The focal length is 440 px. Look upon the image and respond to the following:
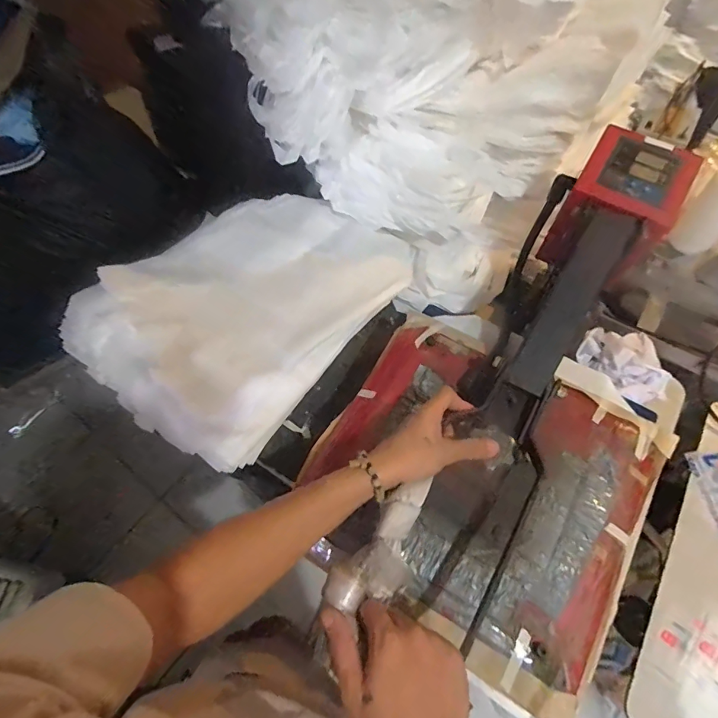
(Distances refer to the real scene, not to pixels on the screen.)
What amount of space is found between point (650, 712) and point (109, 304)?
0.933m

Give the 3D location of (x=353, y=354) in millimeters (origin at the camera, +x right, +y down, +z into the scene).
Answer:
(-10, -8, 816)

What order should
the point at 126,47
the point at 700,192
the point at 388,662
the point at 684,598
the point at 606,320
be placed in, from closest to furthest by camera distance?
the point at 388,662, the point at 684,598, the point at 606,320, the point at 700,192, the point at 126,47

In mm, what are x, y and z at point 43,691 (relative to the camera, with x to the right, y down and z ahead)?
(-171, 180, 238)

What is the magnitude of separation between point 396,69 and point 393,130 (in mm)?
101

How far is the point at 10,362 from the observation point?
1518mm

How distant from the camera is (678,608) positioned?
1.972ft

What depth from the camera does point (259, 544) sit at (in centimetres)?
40.5

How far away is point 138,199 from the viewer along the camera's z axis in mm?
1001

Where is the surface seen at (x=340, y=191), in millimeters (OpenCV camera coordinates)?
(-34, -318, 828)

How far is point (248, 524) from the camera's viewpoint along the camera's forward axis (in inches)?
16.07

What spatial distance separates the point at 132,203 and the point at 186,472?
0.931 meters

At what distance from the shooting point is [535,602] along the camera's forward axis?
480mm

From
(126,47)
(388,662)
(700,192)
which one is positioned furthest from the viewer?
(126,47)

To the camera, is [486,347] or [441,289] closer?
[486,347]

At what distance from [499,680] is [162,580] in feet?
1.185

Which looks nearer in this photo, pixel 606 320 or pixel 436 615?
pixel 436 615

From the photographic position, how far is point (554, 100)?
2.248 feet

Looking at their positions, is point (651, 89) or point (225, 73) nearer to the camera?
point (225, 73)

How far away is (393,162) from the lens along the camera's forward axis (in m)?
0.761

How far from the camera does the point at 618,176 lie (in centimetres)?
55.9

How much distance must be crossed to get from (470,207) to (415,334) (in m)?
0.254

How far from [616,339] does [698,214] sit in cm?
36.9
